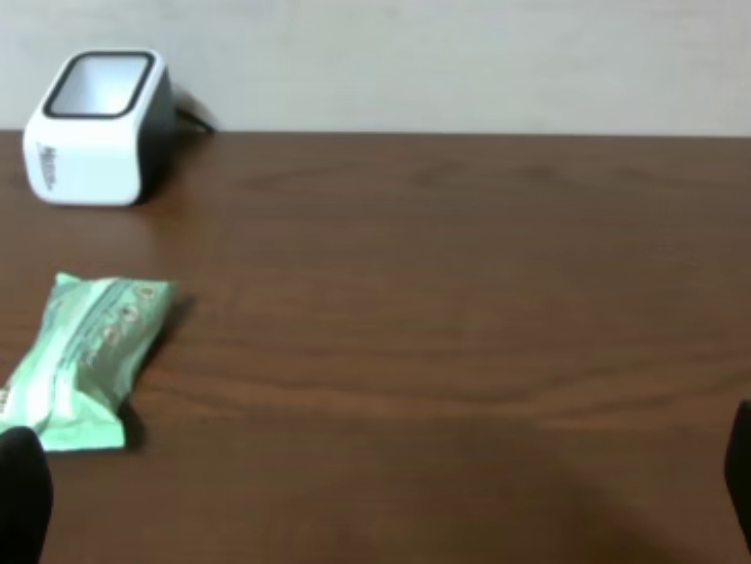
(1) How far is the pale green pouch located at (68, 388) laterally from where the fingertips are, in cm?
Solution: 13.0 cm to the left or so.
(2) What's the forward offset of the pale green pouch located at (68, 388) from the fingertips along the tool axis, in cm?
Solution: Still 15.8 cm.
